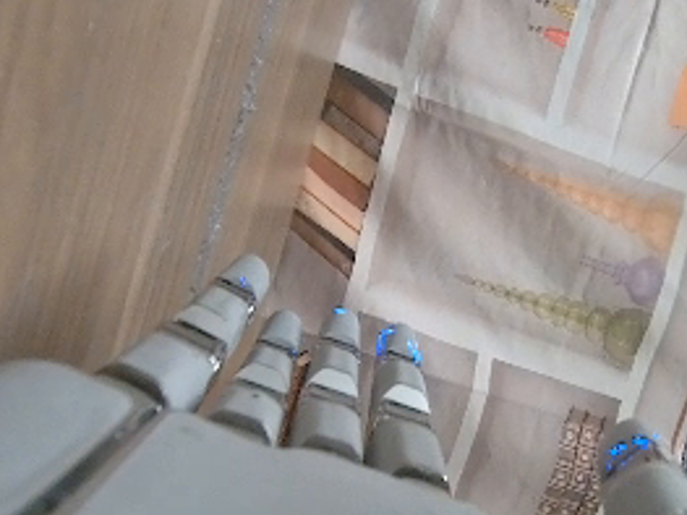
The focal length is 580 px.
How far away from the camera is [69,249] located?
7.40 inches

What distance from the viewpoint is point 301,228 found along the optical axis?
58.4 centimetres

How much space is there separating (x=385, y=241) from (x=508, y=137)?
0.154 metres

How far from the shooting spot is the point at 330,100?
589 millimetres

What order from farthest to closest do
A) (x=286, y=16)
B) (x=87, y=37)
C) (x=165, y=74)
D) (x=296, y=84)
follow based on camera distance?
1. (x=296, y=84)
2. (x=286, y=16)
3. (x=165, y=74)
4. (x=87, y=37)

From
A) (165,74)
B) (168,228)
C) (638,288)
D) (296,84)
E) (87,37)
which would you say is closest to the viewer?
(87,37)

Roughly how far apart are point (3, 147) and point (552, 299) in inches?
20.63

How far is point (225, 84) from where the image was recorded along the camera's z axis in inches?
11.23

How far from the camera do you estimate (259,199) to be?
417 millimetres

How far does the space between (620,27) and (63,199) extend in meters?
0.560

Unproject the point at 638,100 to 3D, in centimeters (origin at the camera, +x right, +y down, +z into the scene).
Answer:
(29.7, -14.3, 56.6)

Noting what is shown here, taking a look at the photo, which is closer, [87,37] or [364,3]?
[87,37]

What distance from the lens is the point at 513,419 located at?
575mm

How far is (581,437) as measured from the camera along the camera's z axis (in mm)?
573

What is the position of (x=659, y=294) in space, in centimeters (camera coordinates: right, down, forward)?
(32.6, 3.5, 56.5)

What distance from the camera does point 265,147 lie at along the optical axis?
15.39 inches

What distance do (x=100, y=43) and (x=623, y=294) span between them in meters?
0.536

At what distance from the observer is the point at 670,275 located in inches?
22.20

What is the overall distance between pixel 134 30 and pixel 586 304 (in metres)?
0.505

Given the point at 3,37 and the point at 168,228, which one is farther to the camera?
the point at 168,228

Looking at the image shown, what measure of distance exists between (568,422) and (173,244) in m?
0.461

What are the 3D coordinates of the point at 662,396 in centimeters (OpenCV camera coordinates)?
(33.6, 13.4, 57.0)

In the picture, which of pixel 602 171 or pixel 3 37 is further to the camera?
pixel 602 171
